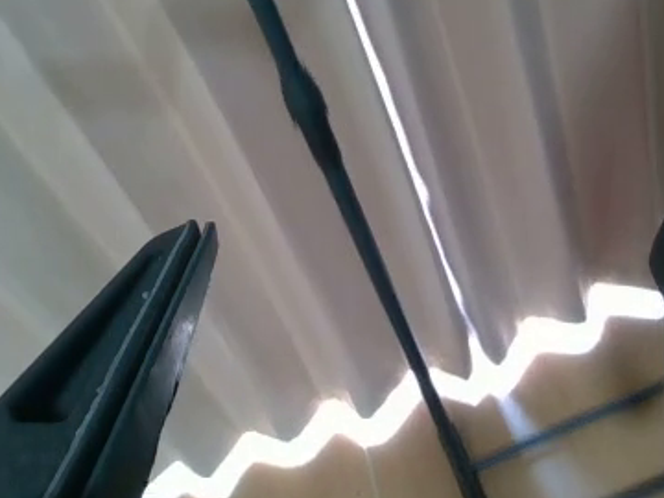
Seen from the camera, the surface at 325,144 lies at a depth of 53.0 cm.
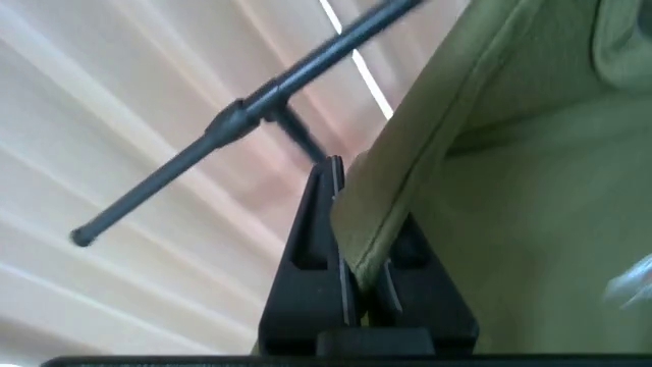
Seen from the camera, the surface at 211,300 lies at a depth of 84.1 cm.
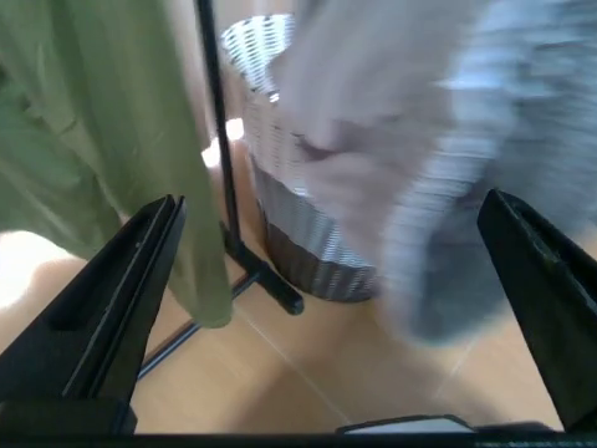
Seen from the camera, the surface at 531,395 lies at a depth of 79.4 cm.
